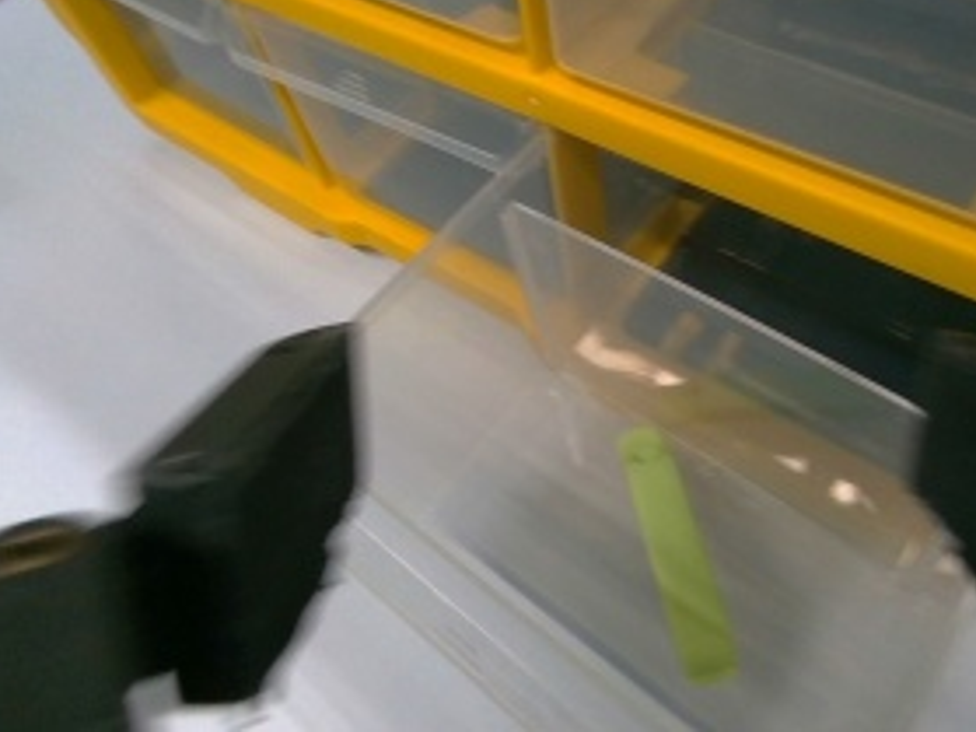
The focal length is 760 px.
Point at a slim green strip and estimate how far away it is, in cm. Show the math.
Position in the image: (676, 555)
Opposite edges: (640, 429), (715, 681)
Size in the image = sqrt((715 - 640)**2 + (681 - 429)**2) = 263 px
Physical size ~ 6.5 cm
Distance = focal length * physical size / size in the image = 760 * 6.5 / 263 = 18.8 cm
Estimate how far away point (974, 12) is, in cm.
10.5
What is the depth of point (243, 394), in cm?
7.5
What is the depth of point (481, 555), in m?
0.227
